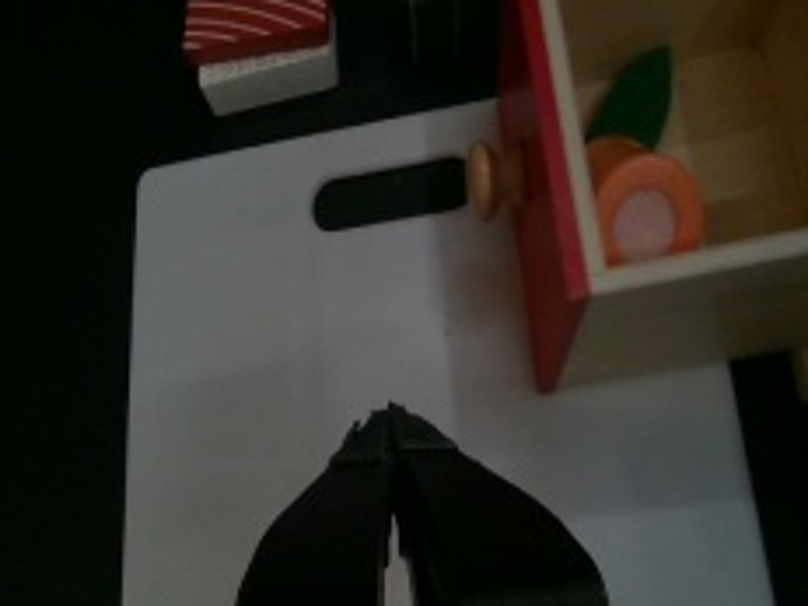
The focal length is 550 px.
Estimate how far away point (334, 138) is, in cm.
28.7
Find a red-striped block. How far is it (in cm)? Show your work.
Pixel: (285, 15)
Opposite edges: (187, 30), (326, 8)
Apparent span = √((326 − 187)² + (30 − 8)²) = 141 px
Real span ≈ 7.3 cm
Depth = focal length × real span / apparent span = 550 × 7.3 / 141 = 28.5 cm
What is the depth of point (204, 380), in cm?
26.6
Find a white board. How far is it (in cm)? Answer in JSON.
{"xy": [264, 334], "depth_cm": 26.6}
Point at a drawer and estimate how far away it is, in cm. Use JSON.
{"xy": [729, 1], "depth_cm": 22.1}
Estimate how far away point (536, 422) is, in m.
0.23
